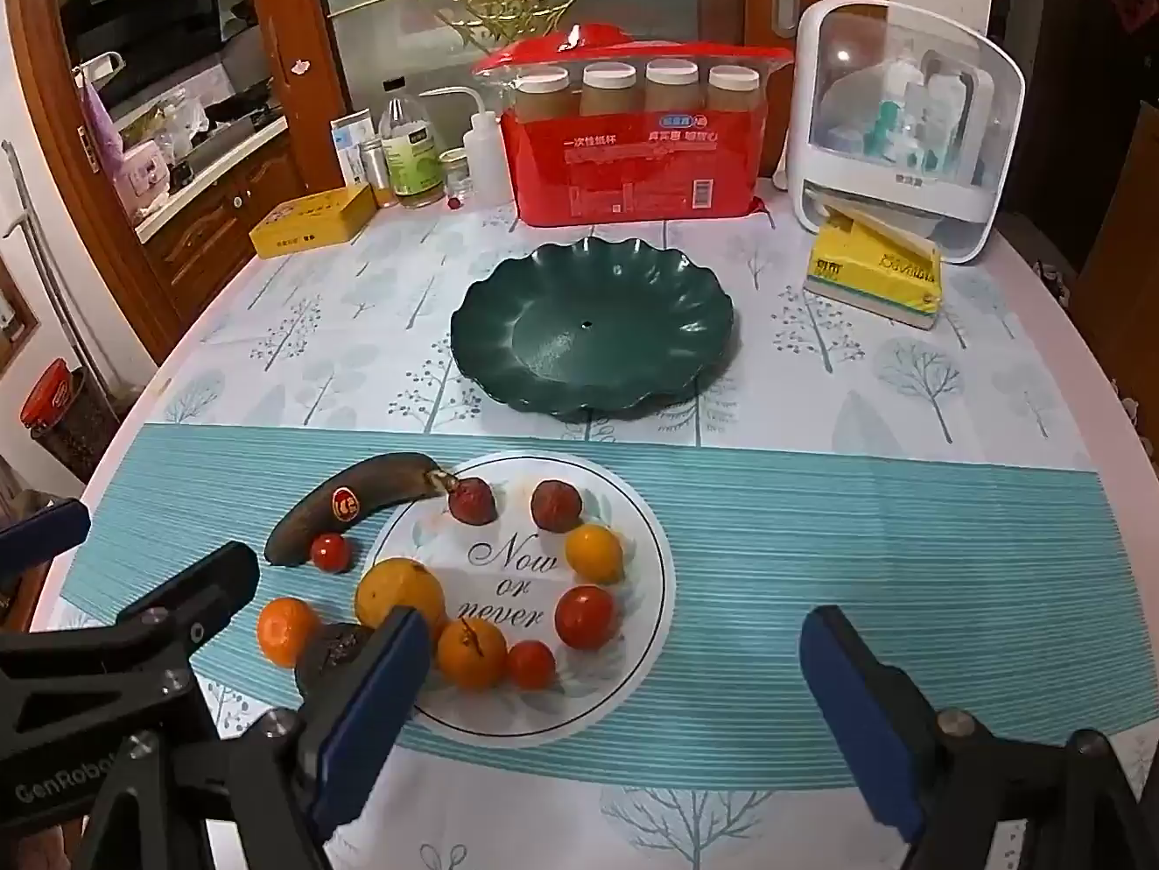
When it comes to actual width, the wider of the red fruit at (586, 626) and the yellow carton at (318, 219) is the yellow carton.
The vertical direction in the picture that takes the dark green wavy plate at (605, 326) to the red fruit at (586, 626) is down.
To reach the yellow carton at (318, 219), the red fruit at (586, 626) would have to move horizontally in the image, toward the left.
The horizontal direction the yellow carton at (318, 219) must move in the image to reach the white printed plate at (503, 571) is right.
To reach the yellow carton at (318, 219), the dark green wavy plate at (605, 326) would have to move horizontally in the image, toward the left.
toward the yellow carton at (318, 219), the camera-relative depth direction for the red fruit at (586, 626): farther
